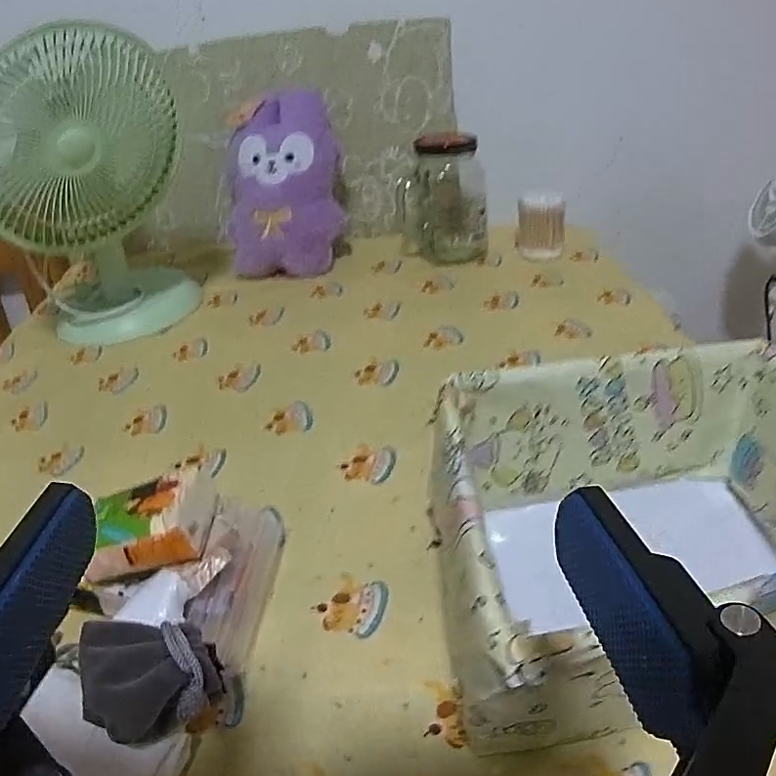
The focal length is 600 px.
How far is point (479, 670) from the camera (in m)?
0.172
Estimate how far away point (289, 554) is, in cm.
32.8
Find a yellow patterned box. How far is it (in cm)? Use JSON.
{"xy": [728, 417], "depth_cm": 28.7}
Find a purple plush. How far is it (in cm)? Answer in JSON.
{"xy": [288, 219], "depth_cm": 67.2}
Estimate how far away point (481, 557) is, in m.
0.188
